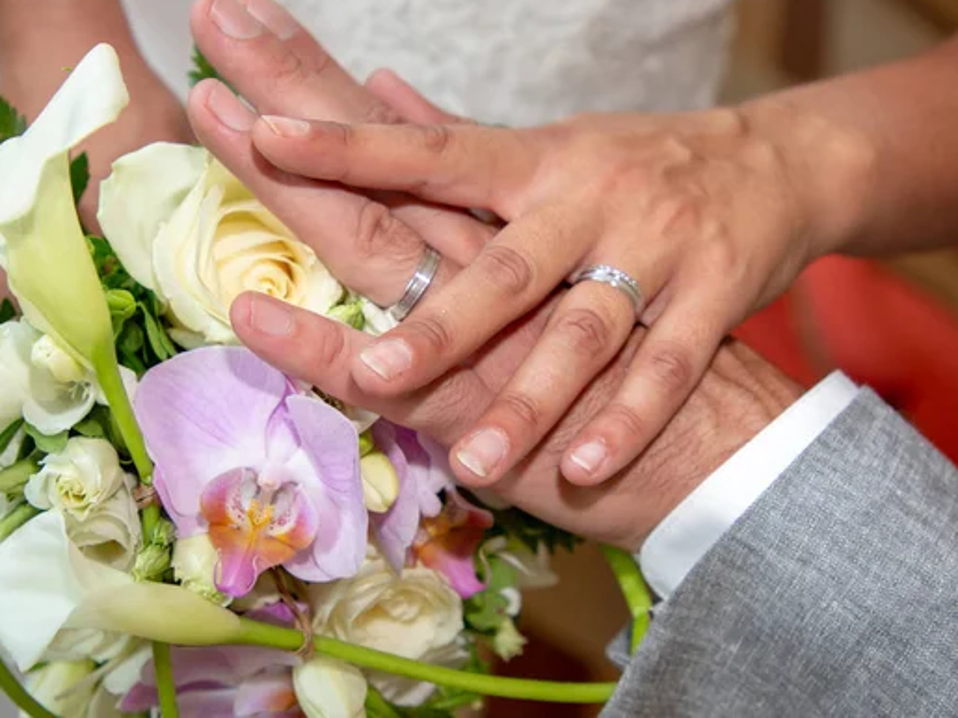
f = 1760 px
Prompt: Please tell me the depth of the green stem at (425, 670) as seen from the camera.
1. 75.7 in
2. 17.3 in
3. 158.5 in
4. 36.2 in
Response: 2

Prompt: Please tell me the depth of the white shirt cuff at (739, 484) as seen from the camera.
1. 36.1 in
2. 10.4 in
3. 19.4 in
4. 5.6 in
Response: 3

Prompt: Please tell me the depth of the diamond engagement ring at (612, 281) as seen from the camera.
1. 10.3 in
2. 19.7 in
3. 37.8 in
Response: 2

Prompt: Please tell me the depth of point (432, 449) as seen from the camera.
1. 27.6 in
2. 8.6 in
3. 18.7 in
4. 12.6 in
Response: 3

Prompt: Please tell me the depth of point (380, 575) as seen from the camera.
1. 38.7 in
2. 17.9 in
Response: 2

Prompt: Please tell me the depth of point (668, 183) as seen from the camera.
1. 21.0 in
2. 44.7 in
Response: 1

